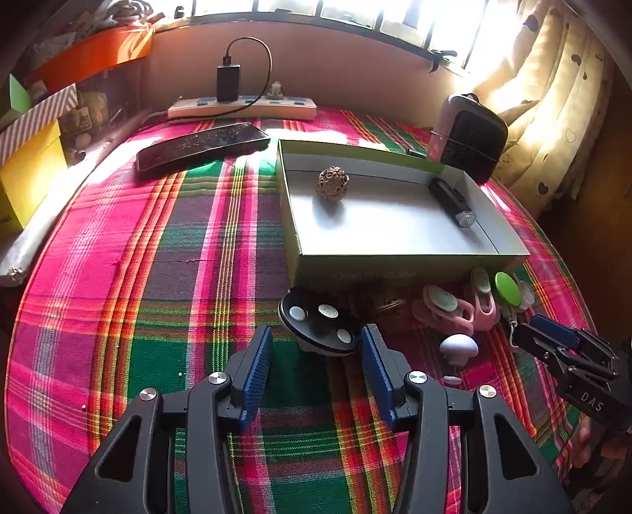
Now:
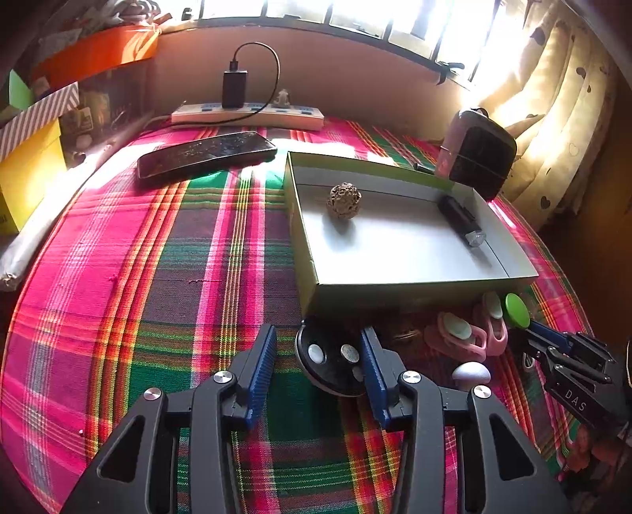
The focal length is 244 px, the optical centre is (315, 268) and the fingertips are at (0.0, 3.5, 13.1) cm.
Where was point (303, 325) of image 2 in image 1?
[288, 292]
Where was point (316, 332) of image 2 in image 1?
[298, 296]
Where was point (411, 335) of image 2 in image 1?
[395, 305]
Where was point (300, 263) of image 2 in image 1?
[288, 239]
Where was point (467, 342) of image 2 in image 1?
[453, 314]
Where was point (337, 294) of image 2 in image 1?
[321, 264]
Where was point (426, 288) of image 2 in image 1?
[411, 259]
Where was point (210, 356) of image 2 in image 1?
[205, 328]
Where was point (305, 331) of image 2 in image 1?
[287, 295]
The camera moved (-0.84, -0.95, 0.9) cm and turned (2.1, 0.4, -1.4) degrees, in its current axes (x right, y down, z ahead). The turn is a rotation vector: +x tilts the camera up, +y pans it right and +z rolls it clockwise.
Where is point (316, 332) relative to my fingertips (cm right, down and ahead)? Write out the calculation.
Match in image 1: (298, 296)
Lens distortion: too large to triangulate
Estimated depth ≈ 11.3 cm
Right of the camera = (x - centre x) * depth / focal length = (316 - 315) * 11.3 / 244 = 0.0 cm
Down from the camera = (y - centre y) * depth / focal length = (332 - 268) * 11.3 / 244 = 3.0 cm
From the fingertips = (right, down, depth) - fingertips = (0.0, 3.0, 11.3) - (0.0, 3.5, 13.1) = (0.0, -0.5, -1.8) cm
Between the fingers? yes
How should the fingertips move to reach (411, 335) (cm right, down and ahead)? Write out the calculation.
Match in image 1: (395, 305)
Lens distortion: too large to triangulate
Estimated depth ≈ 11.5 cm
Right of the camera ≈ 4.9 cm
Down from the camera ≈ 3.4 cm
From the fingertips = (right, down, depth) - fingertips = (4.9, 3.4, 11.5) - (0.0, 3.5, 13.1) = (4.9, -0.1, -1.6) cm
Between the fingers? maybe
